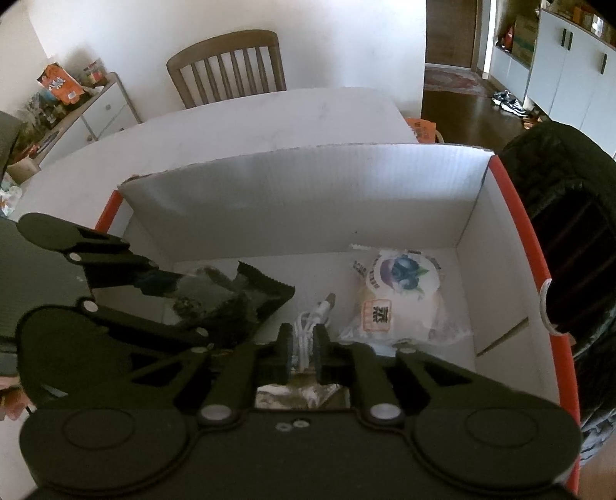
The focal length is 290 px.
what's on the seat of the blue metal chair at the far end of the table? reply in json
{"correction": "the chair at the far end is brown and looks wooden, not blue metal", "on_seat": "can't tell, the table hides the seat"}
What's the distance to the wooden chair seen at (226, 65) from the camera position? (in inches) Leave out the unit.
35.5
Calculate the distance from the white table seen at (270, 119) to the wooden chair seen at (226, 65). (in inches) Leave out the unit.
31.3
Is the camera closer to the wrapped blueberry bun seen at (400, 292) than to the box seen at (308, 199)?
Yes.
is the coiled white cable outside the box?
no, it's inside the box.
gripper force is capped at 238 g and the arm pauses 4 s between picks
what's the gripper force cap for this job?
238 g
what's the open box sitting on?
a white table
